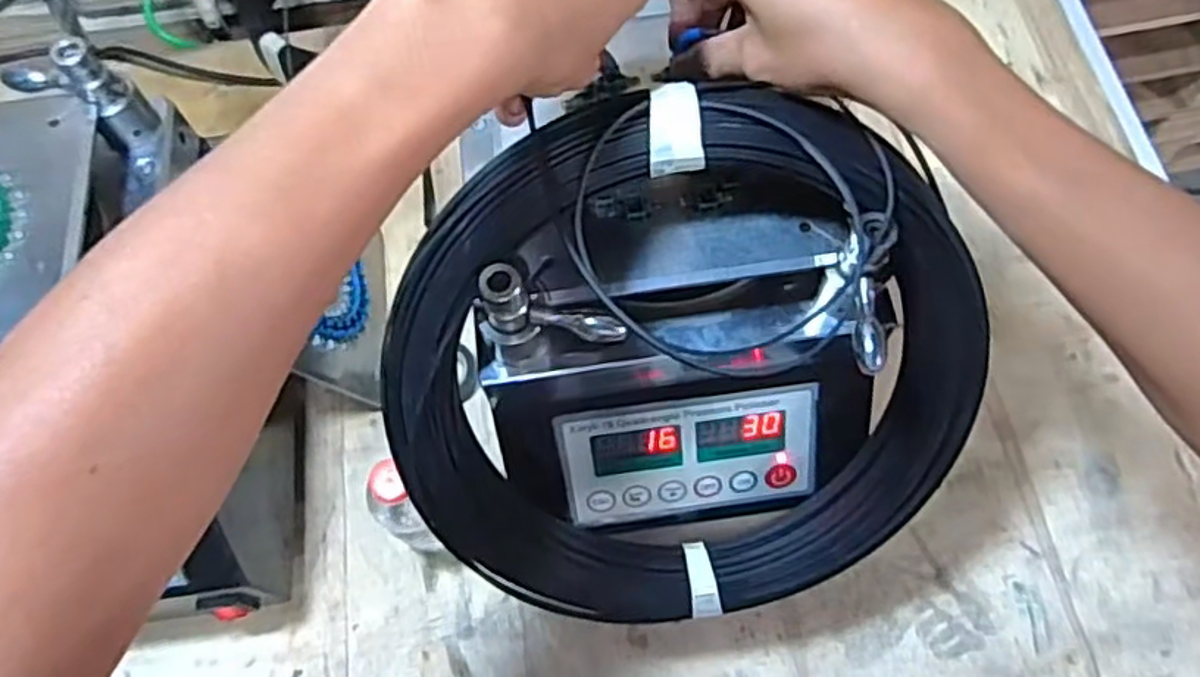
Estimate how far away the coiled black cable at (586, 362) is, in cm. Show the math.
Opposite edges: (382, 351), (988, 351)
Actual size ≈ 31.9 cm
Size in the image = 988 − 382 = 606 px
Focal length ≈ 840 px
Depth = focal length × actual size / size in the image = 840 × 31.9 / 606 = 44.2 cm
